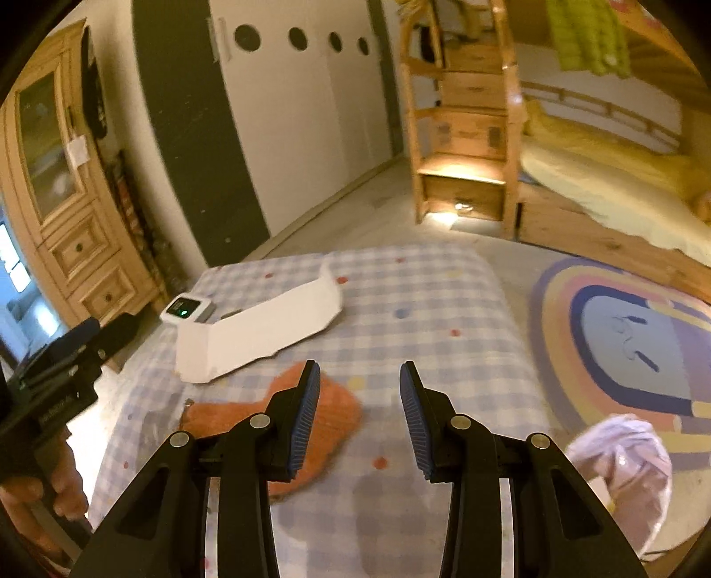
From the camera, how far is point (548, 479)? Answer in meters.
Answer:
0.049 m
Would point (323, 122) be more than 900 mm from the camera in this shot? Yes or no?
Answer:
Yes
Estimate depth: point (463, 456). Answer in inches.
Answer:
2.5 in
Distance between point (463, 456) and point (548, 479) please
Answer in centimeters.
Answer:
2.7 cm
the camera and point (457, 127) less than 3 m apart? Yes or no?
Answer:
Yes
